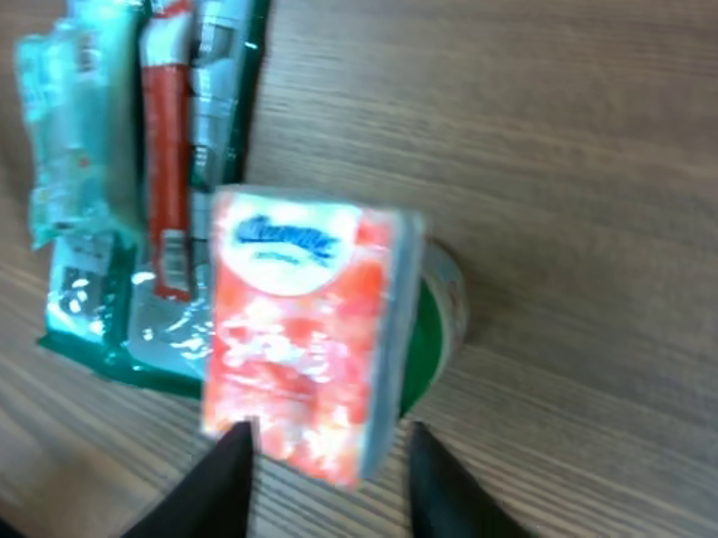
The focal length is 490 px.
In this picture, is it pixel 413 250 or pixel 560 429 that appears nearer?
pixel 413 250

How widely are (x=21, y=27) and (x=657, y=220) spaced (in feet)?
1.256

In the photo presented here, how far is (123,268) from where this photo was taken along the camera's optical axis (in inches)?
10.95

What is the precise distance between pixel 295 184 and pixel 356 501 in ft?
0.544

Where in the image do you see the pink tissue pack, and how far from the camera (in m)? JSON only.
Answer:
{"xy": [305, 336], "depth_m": 0.123}

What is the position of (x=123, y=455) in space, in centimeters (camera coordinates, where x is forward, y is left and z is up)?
(31.5, 15.8, -12.5)

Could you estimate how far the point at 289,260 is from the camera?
0.121 metres

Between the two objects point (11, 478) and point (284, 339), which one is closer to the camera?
point (284, 339)

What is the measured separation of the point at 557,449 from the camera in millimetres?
211

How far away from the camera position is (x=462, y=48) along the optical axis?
0.677 ft

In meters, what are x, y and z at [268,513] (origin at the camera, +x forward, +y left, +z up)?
(0.274, 0.052, -0.140)

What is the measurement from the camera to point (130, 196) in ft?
0.843

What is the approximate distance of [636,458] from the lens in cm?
20.0

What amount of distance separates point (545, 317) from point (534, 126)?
0.258 ft

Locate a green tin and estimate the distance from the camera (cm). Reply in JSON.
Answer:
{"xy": [437, 317], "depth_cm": 15.6}

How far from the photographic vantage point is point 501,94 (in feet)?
0.665

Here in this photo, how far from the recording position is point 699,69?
0.583 feet

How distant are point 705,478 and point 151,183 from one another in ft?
0.919

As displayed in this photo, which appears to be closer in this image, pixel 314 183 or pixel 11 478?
pixel 314 183
